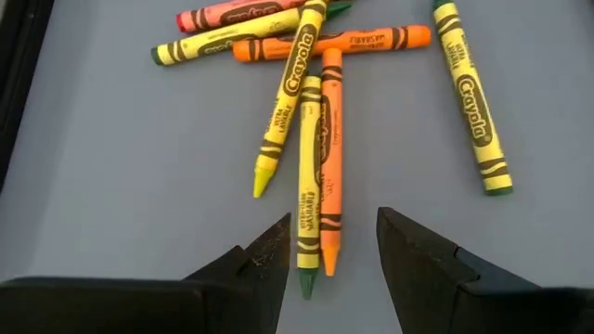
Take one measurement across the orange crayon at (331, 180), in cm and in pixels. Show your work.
True size ≈ 9.2 cm
Edge pixels: (331, 48), (331, 276)
Size in the image = 276 - 48 = 228 px
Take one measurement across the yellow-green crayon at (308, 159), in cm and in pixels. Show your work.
True size ≈ 9.0 cm
Edge pixels: (307, 299), (310, 76)
Size in the image = sqrt((310 - 307)^2 + (299 - 76)^2) = 223 px
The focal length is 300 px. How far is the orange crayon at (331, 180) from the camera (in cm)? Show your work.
Distance = focal length * true size / size in the image = 300 * 9.2 / 228 = 12.1 cm
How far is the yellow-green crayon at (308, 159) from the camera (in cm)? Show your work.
Distance = focal length * true size / size in the image = 300 * 9.0 / 223 = 12.1 cm
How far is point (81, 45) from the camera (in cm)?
15.0
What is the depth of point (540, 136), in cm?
11.6
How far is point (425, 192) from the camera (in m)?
0.119
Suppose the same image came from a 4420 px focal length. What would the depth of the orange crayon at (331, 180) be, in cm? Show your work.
Distance = focal length * true size / size in the image = 4420 * 9.2 / 228 = 178.4 cm
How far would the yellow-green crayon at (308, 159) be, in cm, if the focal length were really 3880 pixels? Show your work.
Distance = focal length * true size / size in the image = 3880 * 9.0 / 223 = 156.6 cm
